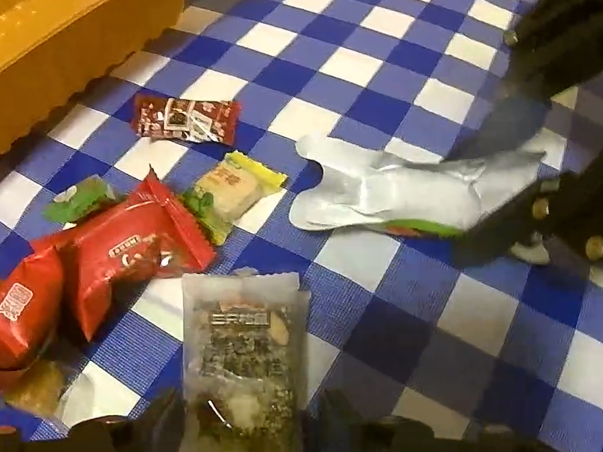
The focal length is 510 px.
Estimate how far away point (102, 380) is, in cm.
18.9
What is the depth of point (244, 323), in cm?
16.3
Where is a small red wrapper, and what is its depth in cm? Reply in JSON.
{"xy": [193, 120], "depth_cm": 23.2}
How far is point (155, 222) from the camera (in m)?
0.19
